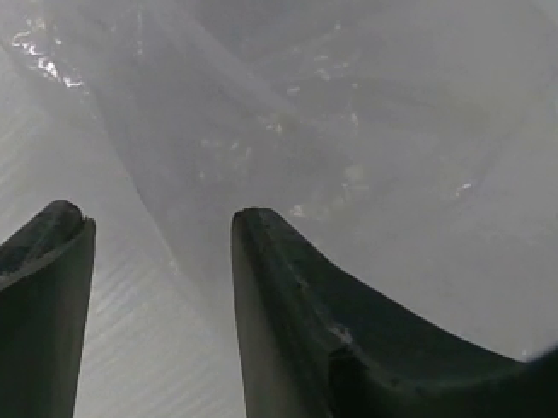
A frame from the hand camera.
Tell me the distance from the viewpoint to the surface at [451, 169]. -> 0.238 meters.
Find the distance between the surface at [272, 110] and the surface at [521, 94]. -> 0.079 meters.
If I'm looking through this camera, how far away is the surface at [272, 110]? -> 0.217 meters.
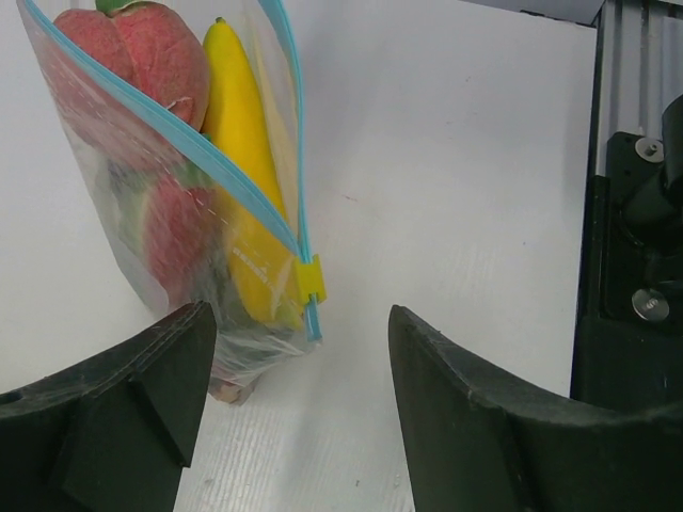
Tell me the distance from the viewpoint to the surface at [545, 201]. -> 0.441 meters.
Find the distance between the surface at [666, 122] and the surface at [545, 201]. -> 0.111 meters.
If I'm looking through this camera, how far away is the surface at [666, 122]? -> 0.354 meters.
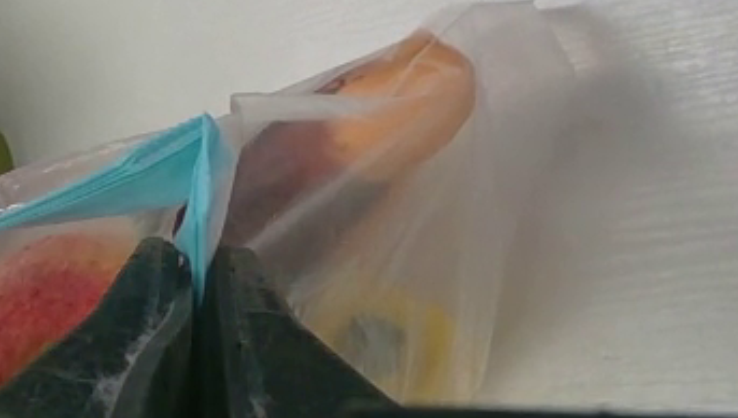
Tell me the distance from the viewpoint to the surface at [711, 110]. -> 0.333 meters.
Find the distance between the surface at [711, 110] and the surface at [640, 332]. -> 0.081 meters.
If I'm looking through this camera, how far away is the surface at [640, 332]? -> 0.350 meters.
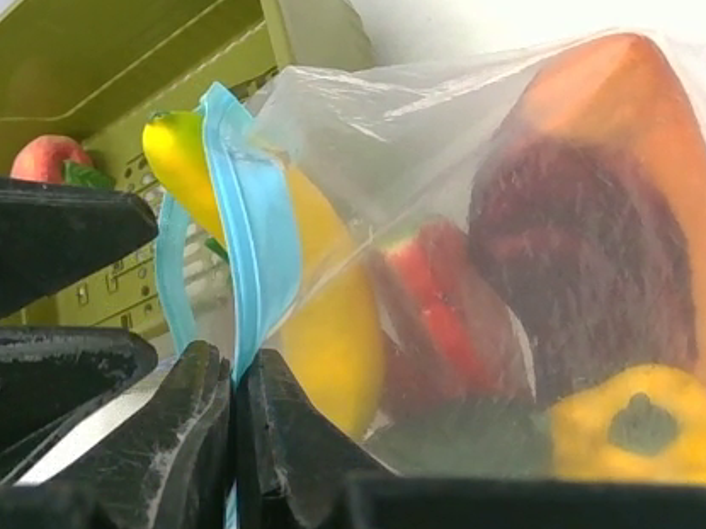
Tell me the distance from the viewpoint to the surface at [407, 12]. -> 0.518 meters.
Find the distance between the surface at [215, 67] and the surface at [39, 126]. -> 0.169 meters.
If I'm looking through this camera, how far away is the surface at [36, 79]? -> 0.552 meters.
